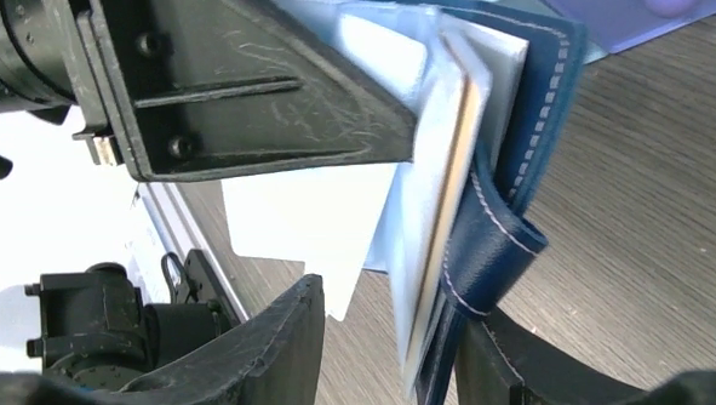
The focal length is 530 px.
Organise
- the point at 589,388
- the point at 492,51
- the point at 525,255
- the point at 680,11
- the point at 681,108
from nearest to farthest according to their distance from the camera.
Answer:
the point at 589,388 → the point at 525,255 → the point at 492,51 → the point at 680,11 → the point at 681,108

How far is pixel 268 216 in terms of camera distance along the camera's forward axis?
0.628 ft

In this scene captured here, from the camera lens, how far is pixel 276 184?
0.601ft

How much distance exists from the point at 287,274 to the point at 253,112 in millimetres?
284

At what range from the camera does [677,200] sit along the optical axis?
0.690 ft

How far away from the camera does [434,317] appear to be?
121 millimetres

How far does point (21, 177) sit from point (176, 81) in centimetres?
58.7

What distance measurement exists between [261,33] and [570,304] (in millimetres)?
183

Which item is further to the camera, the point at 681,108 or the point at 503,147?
the point at 681,108

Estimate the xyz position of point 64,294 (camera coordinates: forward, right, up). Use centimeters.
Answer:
(40.0, -21.7, -6.8)

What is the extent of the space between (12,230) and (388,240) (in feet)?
2.151

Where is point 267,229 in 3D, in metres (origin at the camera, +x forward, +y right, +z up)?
(0.194, -0.033, -0.010)

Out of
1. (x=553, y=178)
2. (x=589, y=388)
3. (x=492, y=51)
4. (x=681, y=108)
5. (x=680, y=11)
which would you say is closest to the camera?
(x=589, y=388)

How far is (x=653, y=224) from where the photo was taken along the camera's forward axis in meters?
0.216

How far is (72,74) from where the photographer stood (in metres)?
0.164

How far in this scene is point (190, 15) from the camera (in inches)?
5.95

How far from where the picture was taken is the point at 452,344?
11.7cm

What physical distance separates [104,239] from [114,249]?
2.2 centimetres

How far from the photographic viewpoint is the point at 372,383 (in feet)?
1.095

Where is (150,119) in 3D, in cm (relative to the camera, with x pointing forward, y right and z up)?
(15.9, -6.0, 2.4)

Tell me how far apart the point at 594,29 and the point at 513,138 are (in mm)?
134

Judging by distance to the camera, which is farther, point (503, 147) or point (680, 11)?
point (680, 11)

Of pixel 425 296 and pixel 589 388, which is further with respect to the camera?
pixel 425 296
